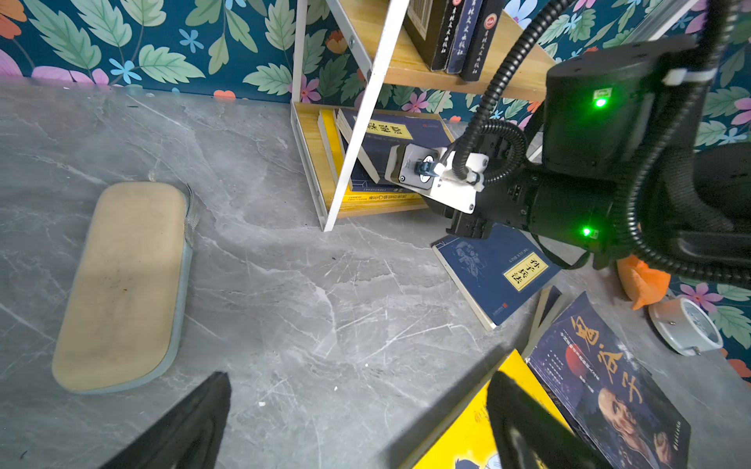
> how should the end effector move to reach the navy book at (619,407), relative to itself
33.4 centimetres right, 24.3 centimetres down, 14.2 centimetres forward
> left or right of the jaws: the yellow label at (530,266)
right
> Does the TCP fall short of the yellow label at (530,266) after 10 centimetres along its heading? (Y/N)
Y
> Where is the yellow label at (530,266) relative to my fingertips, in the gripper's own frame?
27.6 centimetres right, 13.8 centimetres down, 28.8 centimetres forward
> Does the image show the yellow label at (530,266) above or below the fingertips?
above
